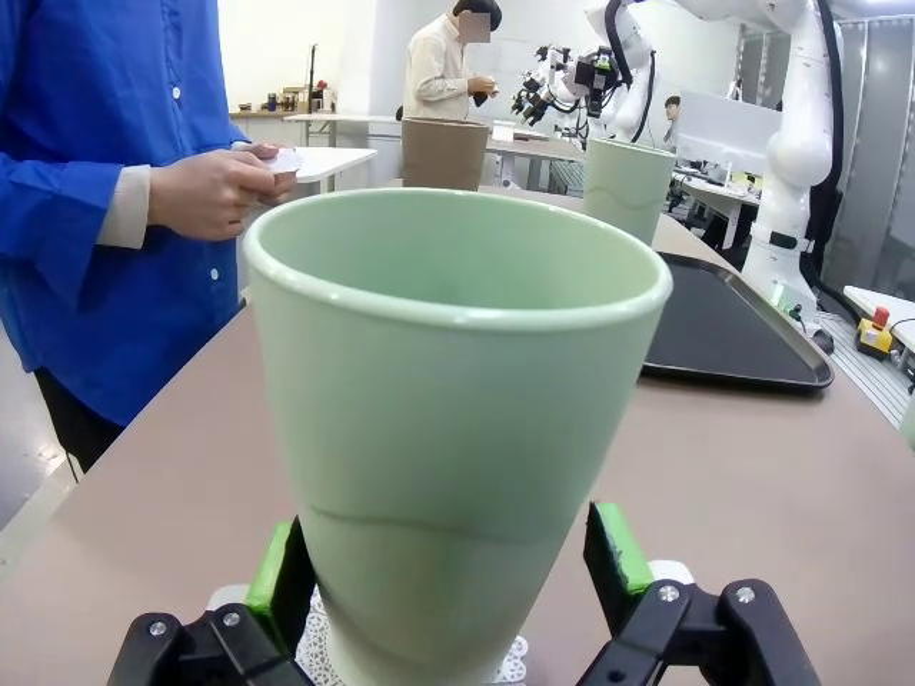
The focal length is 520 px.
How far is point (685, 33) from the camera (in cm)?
432.7
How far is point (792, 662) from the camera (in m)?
0.068
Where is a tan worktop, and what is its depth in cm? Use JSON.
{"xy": [802, 486], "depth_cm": 27.9}
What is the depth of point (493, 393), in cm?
7.3
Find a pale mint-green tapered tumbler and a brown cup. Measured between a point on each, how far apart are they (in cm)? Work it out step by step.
Pale mint-green tapered tumbler: pixel (458, 399), depth ≈ 7.3 cm
Brown cup: pixel (445, 153), depth ≈ 45.5 cm
Difference across the image ≈ 18.8 cm
Depth difference = 45.5 - 7.3 = 38.2 cm
Straight-line distance = sqrt(difference across the image^2 + depth difference^2) = sqrt(18.8^2 + 38.2^2) = 42.6 cm
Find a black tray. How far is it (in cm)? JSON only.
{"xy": [721, 336], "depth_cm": 46.8}
